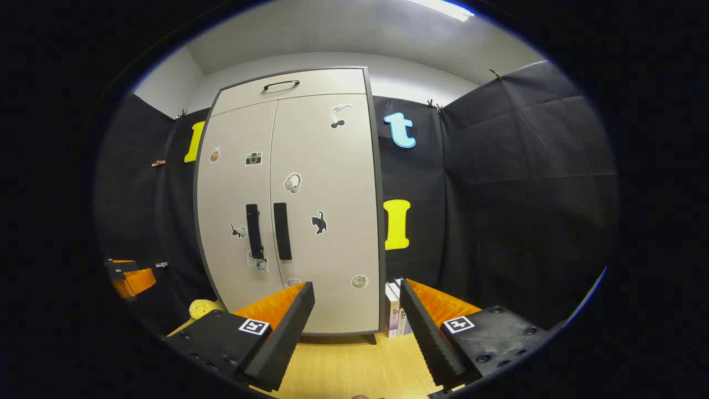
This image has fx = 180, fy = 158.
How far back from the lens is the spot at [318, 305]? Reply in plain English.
Seen from the camera, the spot at [318, 305] lies at a depth of 41.5 cm.
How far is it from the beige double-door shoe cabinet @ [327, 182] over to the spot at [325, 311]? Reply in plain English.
Taking depth into account, the beige double-door shoe cabinet @ [327, 182] and the spot at [325, 311] are 40.5 cm apart.
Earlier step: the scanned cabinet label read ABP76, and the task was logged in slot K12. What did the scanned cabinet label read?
ABP76
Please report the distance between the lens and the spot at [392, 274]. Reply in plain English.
The spot at [392, 274] has a depth from the camera of 103.9 cm.
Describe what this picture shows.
A fisheye view shows a pale two-door cabinet with stickers and dark handles, flanked by black fabric with colourful letter shapes, with black and orange gripper fingers in the foreground.
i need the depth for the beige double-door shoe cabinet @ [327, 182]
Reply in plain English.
The camera is separated from the beige double-door shoe cabinet @ [327, 182] by 40.8 cm.
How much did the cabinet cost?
The photo can't show that.
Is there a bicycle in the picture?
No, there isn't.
